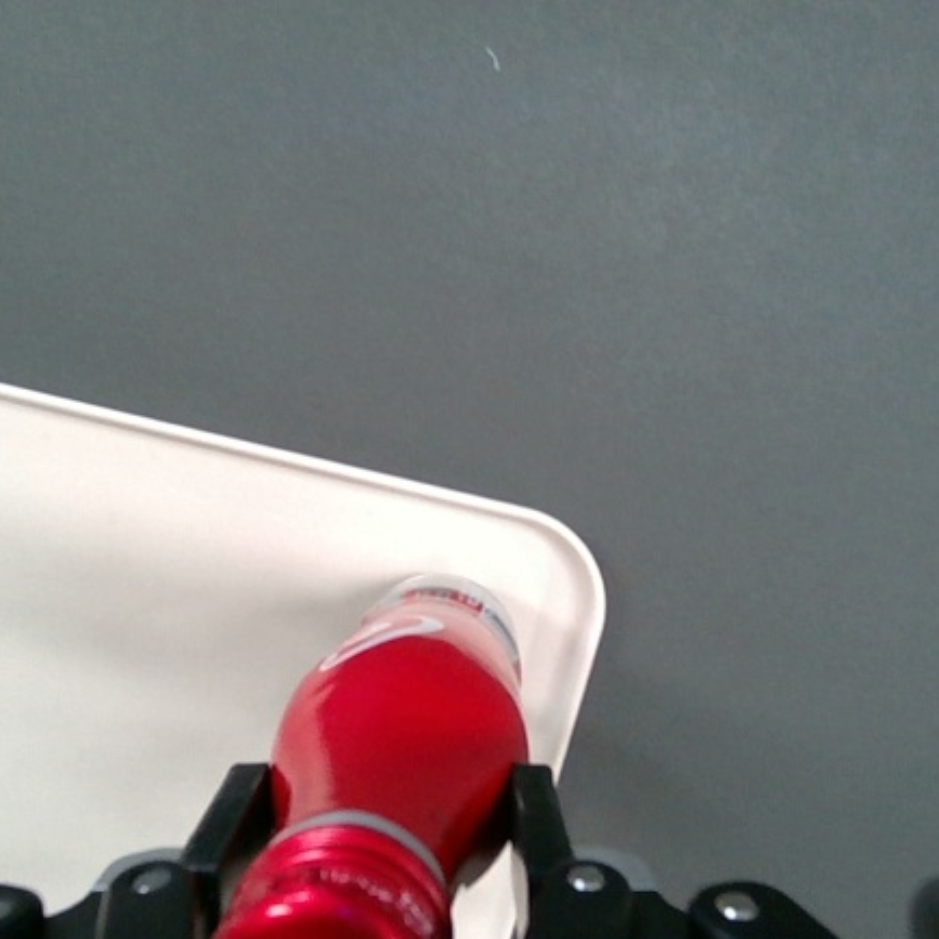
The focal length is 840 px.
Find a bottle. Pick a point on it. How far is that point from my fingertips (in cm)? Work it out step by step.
Where the fingertips would meet: at (379, 807), depth ~ 15.5 cm
Bottle: at (401, 745), depth ~ 13.8 cm
Ahead = object depth - fingertip depth = 13.8 - 15.5 = -1.7 cm
Right of the fingertips ~ 0.5 cm
Down from the fingertips ~ -1.6 cm
Straight-line distance = sqrt(ahead**2 + right**2 + down**2) = sqrt((-1.7)**2 + 0.5**2 + (-1.6)**2) = 2.4 cm
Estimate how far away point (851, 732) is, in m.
0.302
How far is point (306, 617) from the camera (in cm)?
28.8
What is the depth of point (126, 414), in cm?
27.8
